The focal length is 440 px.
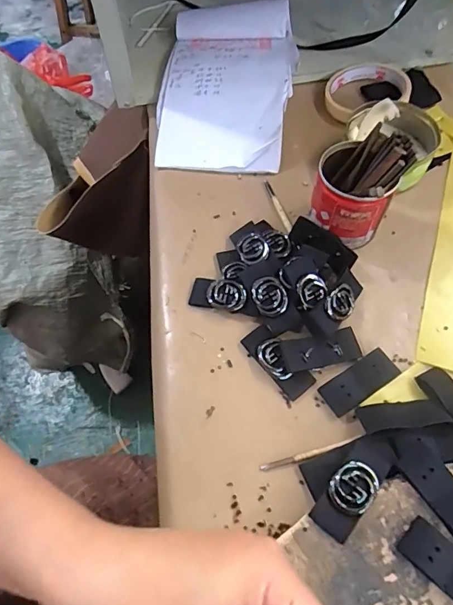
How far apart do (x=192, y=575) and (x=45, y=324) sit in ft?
2.378

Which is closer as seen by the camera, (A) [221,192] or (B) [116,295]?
(A) [221,192]

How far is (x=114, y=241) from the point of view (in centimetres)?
71.1

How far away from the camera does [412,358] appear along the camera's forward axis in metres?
0.357

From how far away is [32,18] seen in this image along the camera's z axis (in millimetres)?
2070

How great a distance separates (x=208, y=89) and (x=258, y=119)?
0.070 metres

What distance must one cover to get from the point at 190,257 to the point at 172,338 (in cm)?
8.1

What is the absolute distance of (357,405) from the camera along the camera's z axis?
333 mm

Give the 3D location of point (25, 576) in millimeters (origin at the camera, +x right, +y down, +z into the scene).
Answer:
(-85, 116, 189)

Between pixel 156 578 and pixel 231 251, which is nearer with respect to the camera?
pixel 156 578

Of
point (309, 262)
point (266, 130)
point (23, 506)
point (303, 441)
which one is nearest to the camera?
point (23, 506)

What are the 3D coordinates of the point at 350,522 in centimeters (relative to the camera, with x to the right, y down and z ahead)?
(7.6, 13.6, 28.4)

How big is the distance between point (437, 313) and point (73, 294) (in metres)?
0.624

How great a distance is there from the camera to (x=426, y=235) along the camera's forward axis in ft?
1.356

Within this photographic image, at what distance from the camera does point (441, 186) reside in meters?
0.437

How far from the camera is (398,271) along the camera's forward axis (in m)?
0.393

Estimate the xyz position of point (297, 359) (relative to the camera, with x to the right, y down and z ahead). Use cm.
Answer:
(5.4, 4.3, 34.4)

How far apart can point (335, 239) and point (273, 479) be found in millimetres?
198

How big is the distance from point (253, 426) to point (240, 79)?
1.247 ft

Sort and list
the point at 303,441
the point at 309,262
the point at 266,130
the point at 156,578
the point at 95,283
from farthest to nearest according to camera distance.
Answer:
the point at 95,283, the point at 266,130, the point at 309,262, the point at 303,441, the point at 156,578

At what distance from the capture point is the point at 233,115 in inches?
18.51

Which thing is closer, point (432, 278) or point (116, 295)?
point (432, 278)

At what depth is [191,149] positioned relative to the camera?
44.9 centimetres
